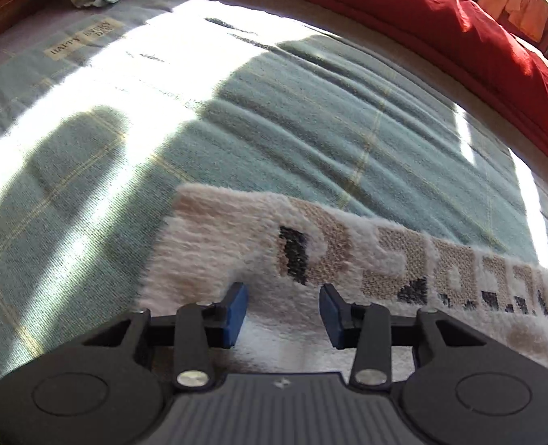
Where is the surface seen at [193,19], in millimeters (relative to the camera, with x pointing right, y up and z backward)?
(-117, 288, -351)

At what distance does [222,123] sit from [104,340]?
203 mm

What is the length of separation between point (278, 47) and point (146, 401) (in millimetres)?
389

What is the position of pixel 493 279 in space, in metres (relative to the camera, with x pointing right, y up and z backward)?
(0.188, -0.050, -0.208)

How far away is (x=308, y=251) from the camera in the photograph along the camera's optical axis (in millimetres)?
180

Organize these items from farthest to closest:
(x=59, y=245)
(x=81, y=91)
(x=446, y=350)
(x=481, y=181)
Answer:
1. (x=481, y=181)
2. (x=81, y=91)
3. (x=59, y=245)
4. (x=446, y=350)

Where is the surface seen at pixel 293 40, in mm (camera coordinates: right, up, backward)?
(24, 246, -357)

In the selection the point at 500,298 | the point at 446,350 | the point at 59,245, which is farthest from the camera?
the point at 500,298

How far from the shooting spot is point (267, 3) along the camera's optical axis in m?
0.434

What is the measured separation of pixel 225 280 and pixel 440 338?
0.115 meters

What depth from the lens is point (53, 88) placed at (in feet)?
0.745

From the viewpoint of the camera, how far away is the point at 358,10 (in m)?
0.452

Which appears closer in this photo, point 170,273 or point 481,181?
point 170,273

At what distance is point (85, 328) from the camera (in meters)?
0.136

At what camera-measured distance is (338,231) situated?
0.191m

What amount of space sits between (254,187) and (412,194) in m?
0.141

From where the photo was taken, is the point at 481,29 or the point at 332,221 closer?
the point at 332,221

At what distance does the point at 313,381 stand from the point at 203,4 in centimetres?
52.8

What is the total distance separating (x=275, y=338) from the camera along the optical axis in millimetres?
160

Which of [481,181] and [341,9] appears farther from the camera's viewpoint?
[341,9]

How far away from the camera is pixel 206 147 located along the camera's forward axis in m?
0.223

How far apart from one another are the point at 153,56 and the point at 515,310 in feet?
1.449

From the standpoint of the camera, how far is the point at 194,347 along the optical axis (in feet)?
0.243
